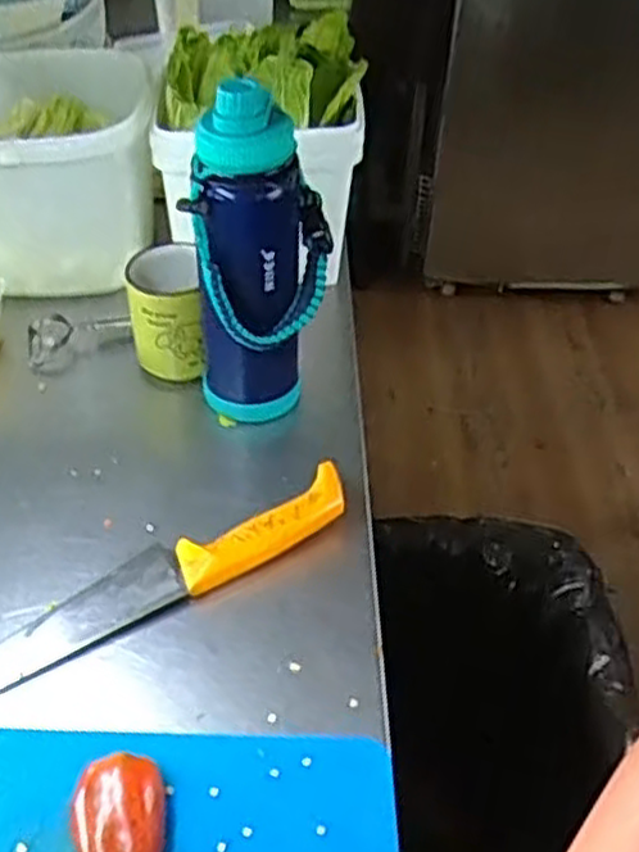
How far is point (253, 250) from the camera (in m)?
0.641
